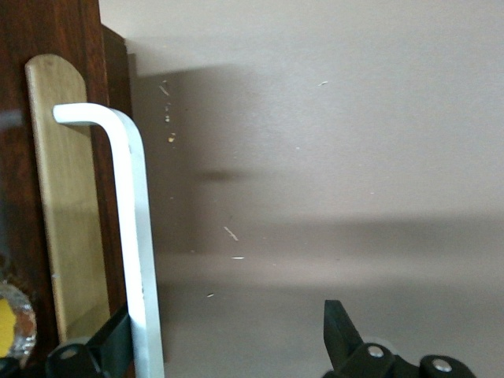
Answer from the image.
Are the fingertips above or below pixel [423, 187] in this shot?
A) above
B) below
B
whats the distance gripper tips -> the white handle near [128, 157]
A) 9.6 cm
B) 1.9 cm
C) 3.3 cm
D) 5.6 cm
A
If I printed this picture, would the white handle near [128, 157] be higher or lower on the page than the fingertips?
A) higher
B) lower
A
